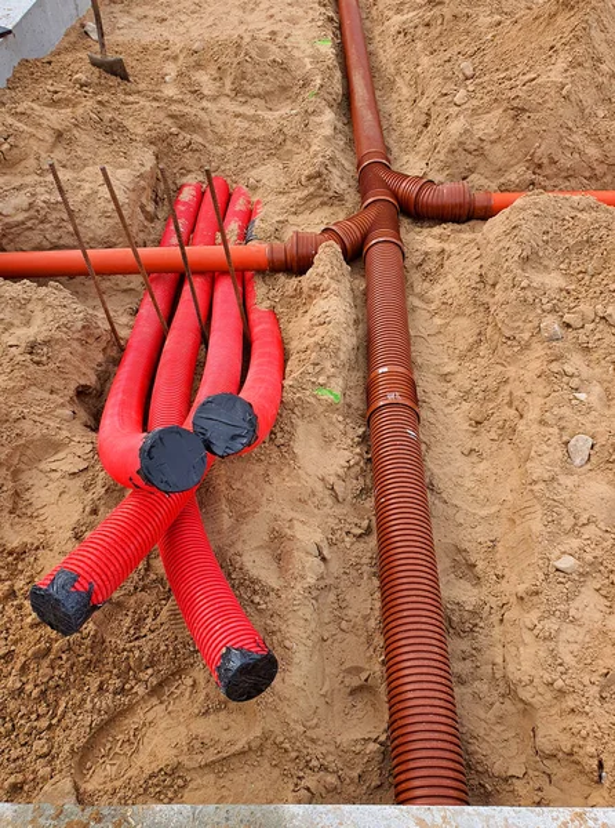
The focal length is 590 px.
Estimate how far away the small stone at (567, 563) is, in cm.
260.5
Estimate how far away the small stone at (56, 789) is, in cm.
215.2
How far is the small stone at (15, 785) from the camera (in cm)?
218.8
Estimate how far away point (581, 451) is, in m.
2.920
